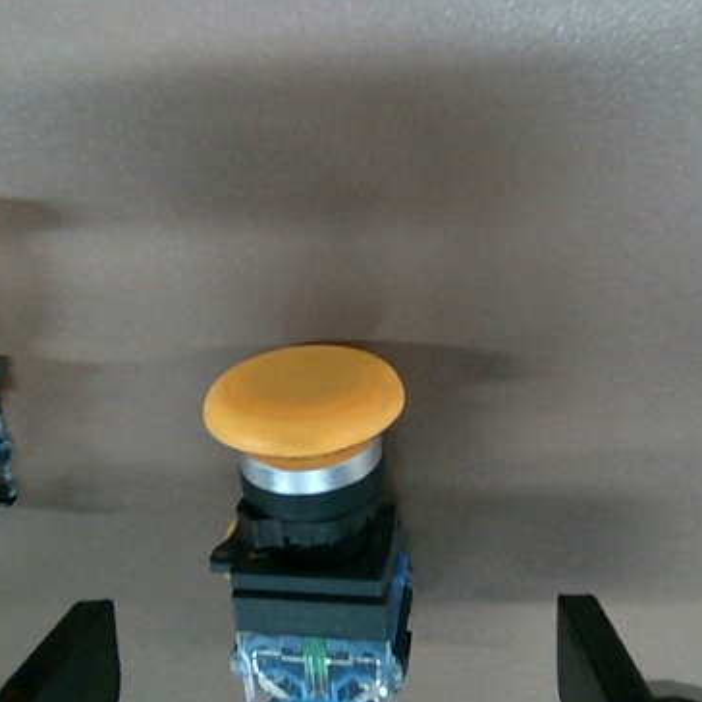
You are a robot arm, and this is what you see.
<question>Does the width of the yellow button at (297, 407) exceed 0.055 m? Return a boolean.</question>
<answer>False</answer>
